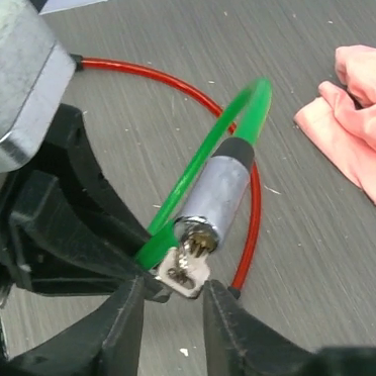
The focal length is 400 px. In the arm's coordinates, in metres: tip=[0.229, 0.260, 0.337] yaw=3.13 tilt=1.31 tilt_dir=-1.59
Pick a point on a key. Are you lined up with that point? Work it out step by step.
Key: pixel (189, 274)
Where the gripper would land if lowered straight down: (172, 286)
Gap right in the picture ≈ 0.006 m
Gap up in the picture ≈ 0.003 m
Picture right, in the arm's axes = (cos(yaw), sin(yaw)) = (cos(3.13), sin(3.13)) = (-1.000, 0.012)
Picture up, in the arm's axes = (-sin(yaw), cos(yaw)) = (-0.012, -1.000)
Move = gap right · picture right + gap up · picture up = 0.006 · (-1.000, 0.012) + 0.003 · (-0.012, -1.000) = (-0.006, -0.003) m
Goal = tip + move = (0.229, 0.260) + (-0.006, -0.003) = (0.223, 0.257) m
Distance to move = √((-0.006)² + (-0.003)²) = 0.007 m
Lined up (within 0.02 m)? 0.007 < 0.02, so yes
